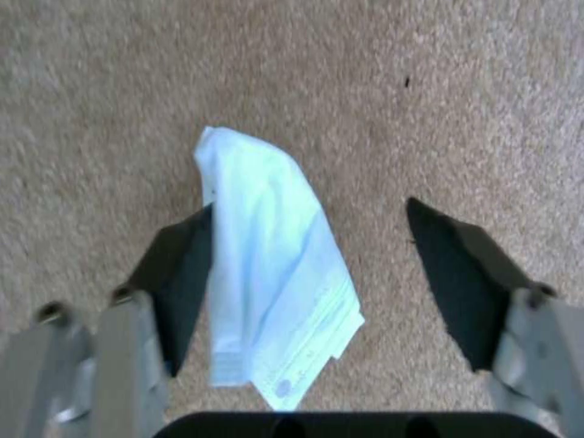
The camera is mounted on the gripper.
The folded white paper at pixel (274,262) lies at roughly 0.15 m from the camera.
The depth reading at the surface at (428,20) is 0.16 m.
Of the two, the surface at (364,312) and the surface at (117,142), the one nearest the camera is the surface at (117,142).
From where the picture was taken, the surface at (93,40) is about 0.13 m away.
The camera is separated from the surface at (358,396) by 0.18 m.
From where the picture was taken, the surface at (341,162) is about 0.16 m away.
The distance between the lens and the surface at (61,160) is 0.13 m.
